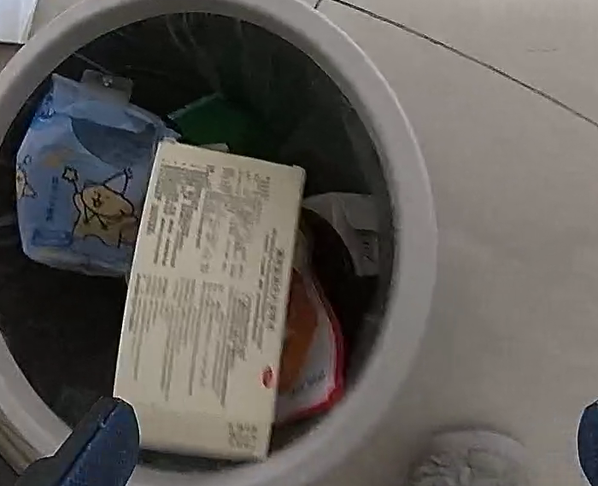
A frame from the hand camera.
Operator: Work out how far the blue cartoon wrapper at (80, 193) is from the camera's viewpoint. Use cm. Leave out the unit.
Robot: 24
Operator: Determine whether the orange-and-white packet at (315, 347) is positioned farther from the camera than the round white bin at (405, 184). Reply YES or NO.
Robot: YES
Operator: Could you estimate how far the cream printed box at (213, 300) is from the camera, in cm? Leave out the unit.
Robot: 22
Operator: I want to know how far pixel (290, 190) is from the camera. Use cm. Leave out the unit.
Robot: 23
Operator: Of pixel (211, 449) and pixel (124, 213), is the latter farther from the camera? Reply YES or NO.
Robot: YES
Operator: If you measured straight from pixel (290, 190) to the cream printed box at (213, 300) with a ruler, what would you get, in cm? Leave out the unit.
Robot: 6
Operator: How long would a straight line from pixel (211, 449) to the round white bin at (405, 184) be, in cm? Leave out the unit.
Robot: 13
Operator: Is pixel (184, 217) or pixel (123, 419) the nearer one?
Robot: pixel (123, 419)
